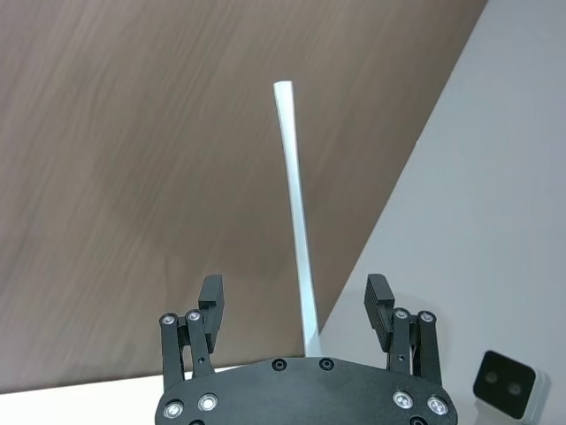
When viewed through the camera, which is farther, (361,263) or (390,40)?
(361,263)

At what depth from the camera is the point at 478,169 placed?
0.634 metres

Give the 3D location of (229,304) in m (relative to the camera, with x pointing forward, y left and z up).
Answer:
(0.569, 0.086, -0.147)

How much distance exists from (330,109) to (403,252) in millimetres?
342

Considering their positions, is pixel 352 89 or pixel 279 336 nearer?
pixel 352 89

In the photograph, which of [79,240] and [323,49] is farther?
[323,49]

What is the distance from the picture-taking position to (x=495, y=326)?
554 millimetres

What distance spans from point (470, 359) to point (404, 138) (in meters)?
0.434

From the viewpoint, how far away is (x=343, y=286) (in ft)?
2.636

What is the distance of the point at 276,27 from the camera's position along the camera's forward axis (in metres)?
0.428

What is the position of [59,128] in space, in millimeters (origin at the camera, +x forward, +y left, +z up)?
(317, 205, 78)

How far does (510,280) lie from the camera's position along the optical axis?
21.72 inches

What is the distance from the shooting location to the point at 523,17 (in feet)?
2.078

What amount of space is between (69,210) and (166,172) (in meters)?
0.108

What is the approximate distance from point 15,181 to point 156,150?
0.437ft

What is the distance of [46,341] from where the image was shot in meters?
0.386

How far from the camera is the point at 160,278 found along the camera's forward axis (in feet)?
1.495

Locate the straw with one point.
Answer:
(298, 221)
